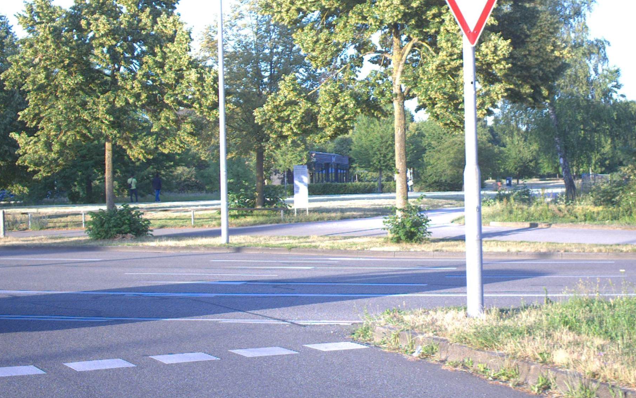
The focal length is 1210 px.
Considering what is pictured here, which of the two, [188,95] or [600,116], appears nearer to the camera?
[188,95]

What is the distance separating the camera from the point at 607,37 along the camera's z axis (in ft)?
197

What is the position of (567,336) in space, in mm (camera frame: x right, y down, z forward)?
(2059, 1123, 9959)

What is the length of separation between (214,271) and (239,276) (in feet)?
3.97

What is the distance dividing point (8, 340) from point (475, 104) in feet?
62.3

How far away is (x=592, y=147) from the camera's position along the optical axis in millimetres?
57949

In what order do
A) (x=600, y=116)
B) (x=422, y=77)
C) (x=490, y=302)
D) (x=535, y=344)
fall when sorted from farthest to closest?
(x=600, y=116) → (x=422, y=77) → (x=490, y=302) → (x=535, y=344)

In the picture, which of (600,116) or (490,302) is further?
(600,116)

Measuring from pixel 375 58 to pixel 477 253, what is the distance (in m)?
6.76

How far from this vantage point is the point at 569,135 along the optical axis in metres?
58.5

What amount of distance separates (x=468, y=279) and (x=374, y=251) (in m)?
8.40

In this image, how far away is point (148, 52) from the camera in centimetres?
3552

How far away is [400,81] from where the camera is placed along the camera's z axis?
105 feet

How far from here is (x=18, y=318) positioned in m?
14.4

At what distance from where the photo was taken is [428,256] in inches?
1105

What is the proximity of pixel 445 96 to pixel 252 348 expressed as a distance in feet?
59.1

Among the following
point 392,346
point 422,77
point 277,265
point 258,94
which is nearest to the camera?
point 392,346

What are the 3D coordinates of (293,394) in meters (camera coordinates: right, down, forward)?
(-0.18, 1.42, 8.84)

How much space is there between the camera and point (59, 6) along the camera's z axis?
33.9 meters

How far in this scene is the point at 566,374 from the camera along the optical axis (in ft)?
28.8

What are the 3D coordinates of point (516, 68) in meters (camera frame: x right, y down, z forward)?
(4.68, -3.06, 28.52)

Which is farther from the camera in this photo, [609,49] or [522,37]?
[609,49]

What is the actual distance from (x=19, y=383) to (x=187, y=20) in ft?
86.6
